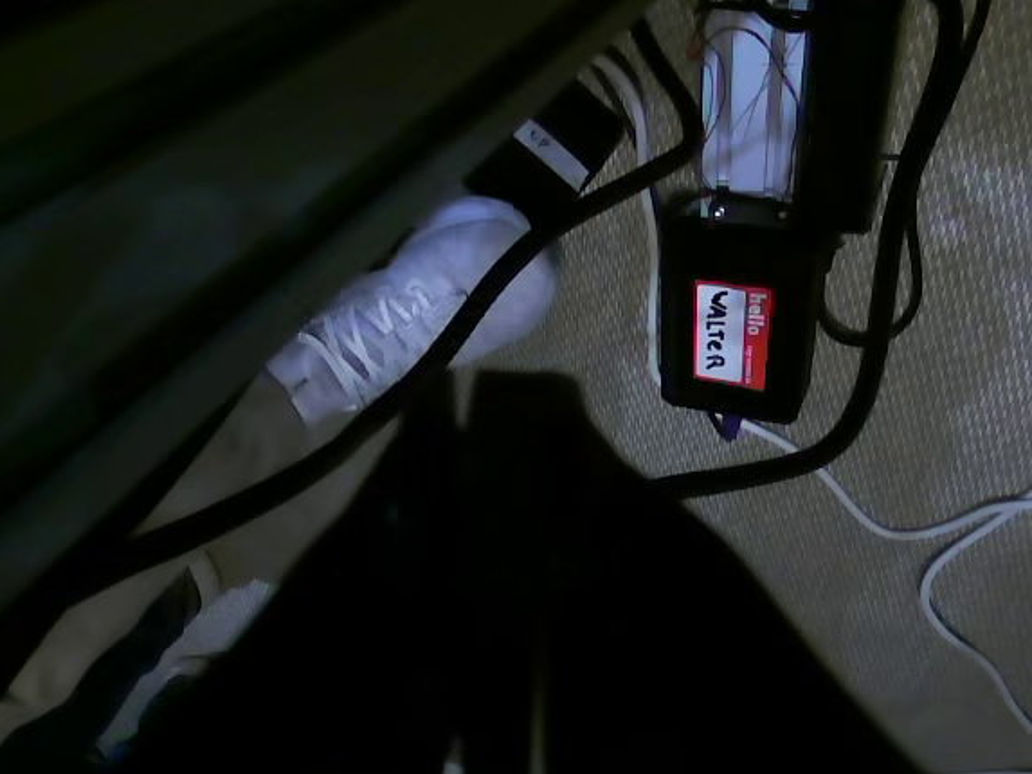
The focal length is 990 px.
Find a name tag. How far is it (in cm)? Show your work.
Location: (732, 333)
Edge pixels: (723, 383), (735, 285)
Size in the image = √((735 - 723)² + (383 - 285)²) = 99 px
Real size ≈ 6.5 cm
Depth = focal length · real size / size in the image = 990 · 6.5 / 99 = 65.0 cm
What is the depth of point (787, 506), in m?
0.844
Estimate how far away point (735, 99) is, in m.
0.584
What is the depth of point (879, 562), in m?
0.844
